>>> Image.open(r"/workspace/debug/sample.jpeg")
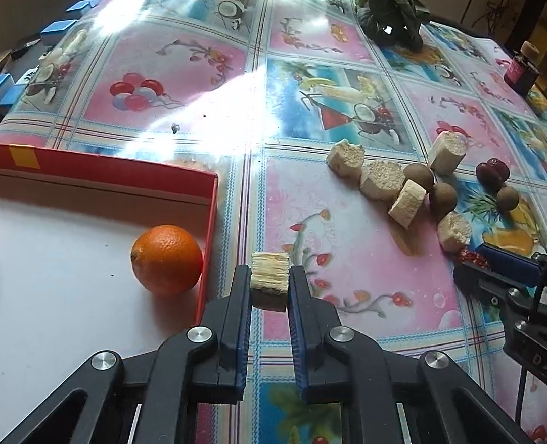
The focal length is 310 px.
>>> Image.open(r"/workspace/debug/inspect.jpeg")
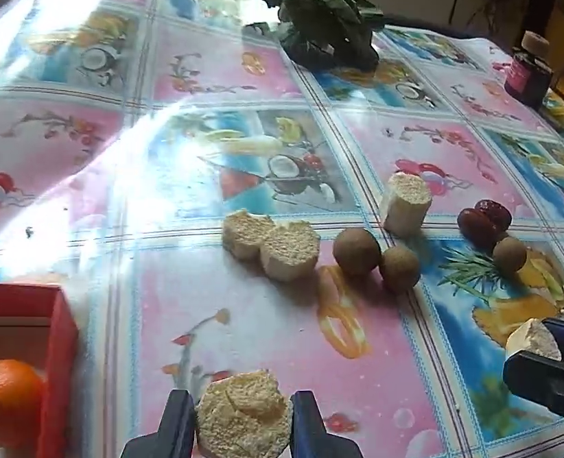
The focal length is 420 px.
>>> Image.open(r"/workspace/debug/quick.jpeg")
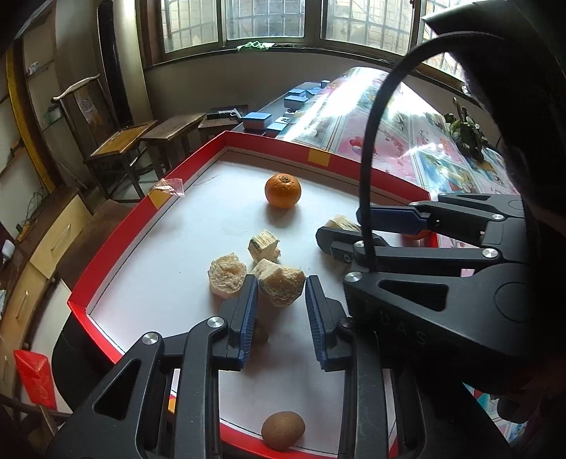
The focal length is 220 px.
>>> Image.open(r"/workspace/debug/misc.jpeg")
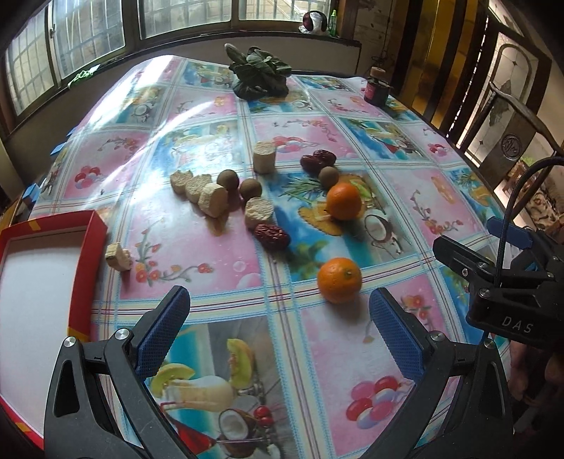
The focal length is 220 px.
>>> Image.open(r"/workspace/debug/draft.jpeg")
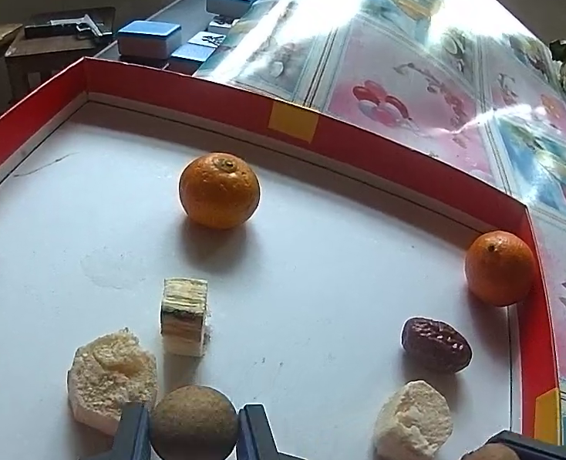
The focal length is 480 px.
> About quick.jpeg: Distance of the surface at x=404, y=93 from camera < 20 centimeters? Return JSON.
{"result": false}
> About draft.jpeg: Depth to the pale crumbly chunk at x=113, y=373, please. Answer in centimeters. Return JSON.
{"result_cm": 12.6}
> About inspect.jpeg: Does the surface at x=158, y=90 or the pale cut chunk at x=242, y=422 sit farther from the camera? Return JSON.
{"result": "surface at x=158, y=90"}
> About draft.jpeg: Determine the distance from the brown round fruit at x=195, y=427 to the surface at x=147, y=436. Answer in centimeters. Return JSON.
{"result_cm": 1.2}
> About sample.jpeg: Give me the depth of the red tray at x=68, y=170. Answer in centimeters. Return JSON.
{"result_cm": 16.3}
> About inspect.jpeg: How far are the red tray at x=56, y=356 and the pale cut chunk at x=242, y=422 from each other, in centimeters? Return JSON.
{"result_cm": 8.2}
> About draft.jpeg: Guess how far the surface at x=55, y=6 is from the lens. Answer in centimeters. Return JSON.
{"result_cm": 130.7}
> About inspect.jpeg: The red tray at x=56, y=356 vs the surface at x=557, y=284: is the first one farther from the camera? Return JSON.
{"result": false}
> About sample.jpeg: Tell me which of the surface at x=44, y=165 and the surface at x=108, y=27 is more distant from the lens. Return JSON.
{"result": "surface at x=108, y=27"}
